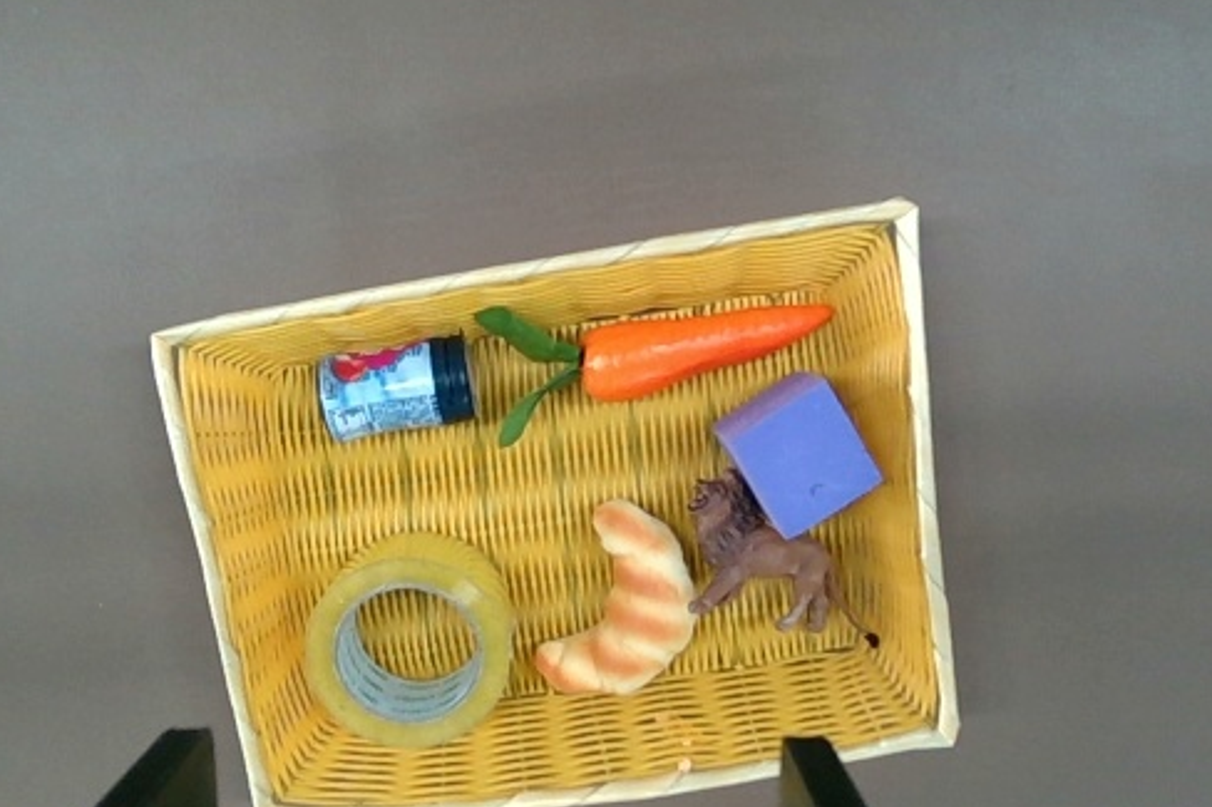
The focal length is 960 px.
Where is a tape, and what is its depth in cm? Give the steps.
Location: (391, 708)
Edge pixels: (409, 535), (409, 746)
Span in the image = 746 - 535 = 211 px
True span ~ 11.7 cm
Depth = focal length * true span / span in the image = 960 * 11.7 / 211 = 53.2 cm
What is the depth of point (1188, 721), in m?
0.575
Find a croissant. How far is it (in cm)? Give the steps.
Location: (644, 629)
Edge pixels: (593, 692), (663, 525)
Span in the image = sqrt((663 - 593)**2 + (692 - 525)**2) = 181 px
True span ~ 10.5 cm
Depth = focal length * true span / span in the image = 960 * 10.5 / 181 = 55.7 cm
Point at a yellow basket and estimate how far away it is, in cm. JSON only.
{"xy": [291, 502], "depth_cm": 55.9}
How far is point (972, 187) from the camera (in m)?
0.532
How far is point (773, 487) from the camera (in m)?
0.494
